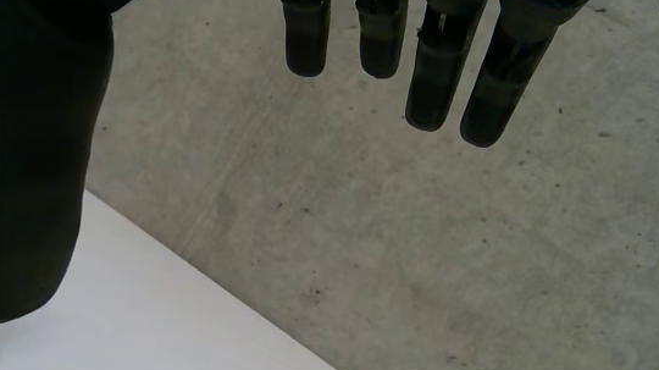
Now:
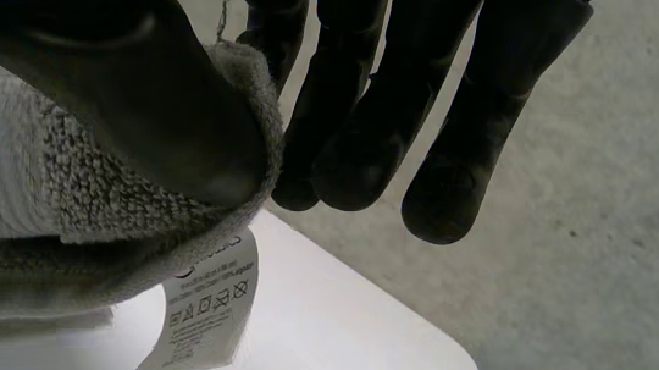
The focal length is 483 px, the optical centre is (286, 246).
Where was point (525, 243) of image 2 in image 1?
out of view
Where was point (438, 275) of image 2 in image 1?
out of view
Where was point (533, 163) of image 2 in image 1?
[613, 330]
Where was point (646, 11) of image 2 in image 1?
out of view
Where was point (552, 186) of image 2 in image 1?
[634, 354]
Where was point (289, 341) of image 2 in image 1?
out of view
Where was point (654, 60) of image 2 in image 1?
out of view
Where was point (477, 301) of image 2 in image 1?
out of view
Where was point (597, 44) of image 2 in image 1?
out of view
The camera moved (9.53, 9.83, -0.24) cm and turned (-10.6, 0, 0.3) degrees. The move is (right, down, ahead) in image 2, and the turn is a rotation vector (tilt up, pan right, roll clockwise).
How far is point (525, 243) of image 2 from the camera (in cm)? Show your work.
In image 1: out of view, so can't triangulate
Estimated depth ≈ 63.5 cm
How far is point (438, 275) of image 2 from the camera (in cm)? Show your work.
In image 1: out of view, so can't triangulate
Estimated depth ≈ 67.5 cm
